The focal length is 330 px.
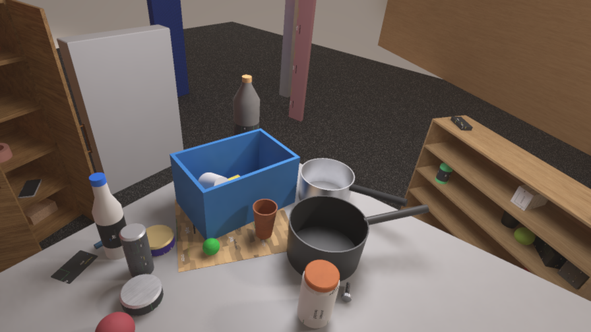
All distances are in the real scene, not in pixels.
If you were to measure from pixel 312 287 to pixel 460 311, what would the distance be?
39.5cm

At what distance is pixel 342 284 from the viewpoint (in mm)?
818

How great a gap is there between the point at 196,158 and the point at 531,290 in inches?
37.76

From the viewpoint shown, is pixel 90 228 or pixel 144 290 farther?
pixel 90 228

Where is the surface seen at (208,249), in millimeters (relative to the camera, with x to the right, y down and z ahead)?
(-215, 208, 827)

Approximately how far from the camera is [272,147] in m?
1.042

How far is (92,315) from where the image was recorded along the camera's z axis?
0.697 meters

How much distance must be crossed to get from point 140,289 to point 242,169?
489 millimetres

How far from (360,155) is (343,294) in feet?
6.916

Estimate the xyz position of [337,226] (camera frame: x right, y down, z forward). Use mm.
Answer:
(120, 172, 954)

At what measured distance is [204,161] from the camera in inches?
38.83

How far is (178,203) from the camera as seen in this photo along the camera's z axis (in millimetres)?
997

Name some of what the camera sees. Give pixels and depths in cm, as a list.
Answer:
- ball (211, 246): 82.8 cm
- pot (335, 180): 113.8 cm
- can (141, 294): 70.9 cm

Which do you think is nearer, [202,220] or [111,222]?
[111,222]

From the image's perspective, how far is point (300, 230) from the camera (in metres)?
0.947

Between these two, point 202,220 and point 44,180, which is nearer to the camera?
point 202,220

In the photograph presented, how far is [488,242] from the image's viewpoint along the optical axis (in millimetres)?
1638

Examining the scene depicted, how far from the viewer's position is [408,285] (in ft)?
2.731
